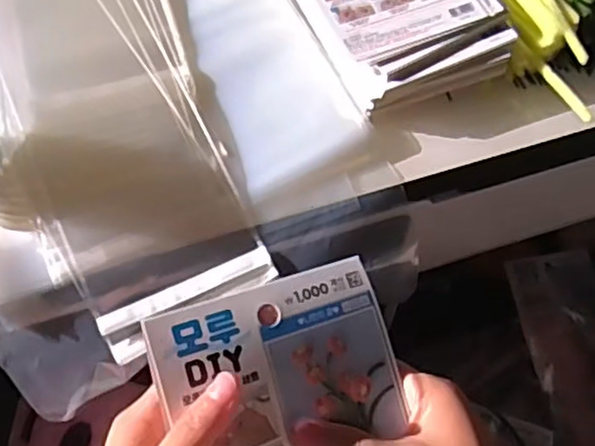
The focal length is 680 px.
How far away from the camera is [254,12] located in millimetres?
562

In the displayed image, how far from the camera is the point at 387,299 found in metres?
0.779

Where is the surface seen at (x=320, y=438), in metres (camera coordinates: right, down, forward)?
(0.010, 0.098, 0.311)

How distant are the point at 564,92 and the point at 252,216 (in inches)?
9.71

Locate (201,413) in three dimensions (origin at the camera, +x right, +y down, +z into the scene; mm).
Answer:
(-39, 78, 279)

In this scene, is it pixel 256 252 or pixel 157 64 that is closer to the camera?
pixel 256 252

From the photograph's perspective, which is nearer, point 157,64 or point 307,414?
point 307,414

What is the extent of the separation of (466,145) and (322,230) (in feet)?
0.422

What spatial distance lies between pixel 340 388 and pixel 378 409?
22 mm

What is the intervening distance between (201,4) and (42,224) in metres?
0.230

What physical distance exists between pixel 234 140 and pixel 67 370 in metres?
0.196

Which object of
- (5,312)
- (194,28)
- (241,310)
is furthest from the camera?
(194,28)

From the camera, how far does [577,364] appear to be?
2.774ft

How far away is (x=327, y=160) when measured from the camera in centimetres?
48.6

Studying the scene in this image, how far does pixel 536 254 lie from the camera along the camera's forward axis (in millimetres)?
897

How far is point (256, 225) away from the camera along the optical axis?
1.541ft

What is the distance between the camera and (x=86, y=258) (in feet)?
1.487

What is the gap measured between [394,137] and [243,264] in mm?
147

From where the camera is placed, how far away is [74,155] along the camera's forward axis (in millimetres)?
483

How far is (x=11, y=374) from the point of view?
0.451 meters

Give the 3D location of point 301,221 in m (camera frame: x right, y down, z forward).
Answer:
(0.003, -0.001, 0.474)

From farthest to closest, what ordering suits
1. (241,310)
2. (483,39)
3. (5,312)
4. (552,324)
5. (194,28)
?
(552,324)
(194,28)
(483,39)
(5,312)
(241,310)

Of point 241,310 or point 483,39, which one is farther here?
point 483,39
